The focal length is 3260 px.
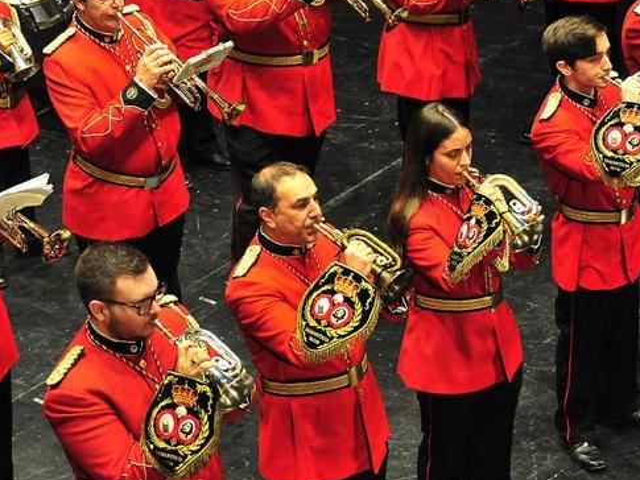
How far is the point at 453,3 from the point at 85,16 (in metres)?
2.41

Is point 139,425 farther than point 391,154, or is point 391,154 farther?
point 391,154

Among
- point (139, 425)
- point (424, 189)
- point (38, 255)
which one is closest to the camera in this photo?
point (139, 425)

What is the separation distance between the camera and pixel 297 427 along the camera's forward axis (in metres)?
10.2

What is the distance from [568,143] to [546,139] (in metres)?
0.09

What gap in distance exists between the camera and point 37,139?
17638mm

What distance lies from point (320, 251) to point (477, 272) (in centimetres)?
76

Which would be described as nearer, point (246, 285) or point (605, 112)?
point (246, 285)

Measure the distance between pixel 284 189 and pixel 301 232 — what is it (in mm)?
170

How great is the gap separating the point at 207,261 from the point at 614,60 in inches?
135

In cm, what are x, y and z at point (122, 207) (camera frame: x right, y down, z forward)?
(-77, -13, 1274)

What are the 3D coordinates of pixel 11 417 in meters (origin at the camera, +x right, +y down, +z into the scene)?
(-1.14, 0.65, 11.98)

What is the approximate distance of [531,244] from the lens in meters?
10.5

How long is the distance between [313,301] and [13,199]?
4.73ft

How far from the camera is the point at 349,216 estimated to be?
15760mm

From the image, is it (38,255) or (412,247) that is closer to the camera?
(412,247)

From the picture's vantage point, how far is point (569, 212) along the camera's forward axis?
12.0 meters

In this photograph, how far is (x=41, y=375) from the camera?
13.8 m

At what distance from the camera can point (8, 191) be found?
10.5m

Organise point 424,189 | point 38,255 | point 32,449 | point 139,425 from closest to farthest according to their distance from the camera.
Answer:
point 139,425, point 424,189, point 32,449, point 38,255

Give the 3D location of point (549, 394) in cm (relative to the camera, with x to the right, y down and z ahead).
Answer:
(93, 63, 1320)

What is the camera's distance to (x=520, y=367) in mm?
11097

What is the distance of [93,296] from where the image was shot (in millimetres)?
8994
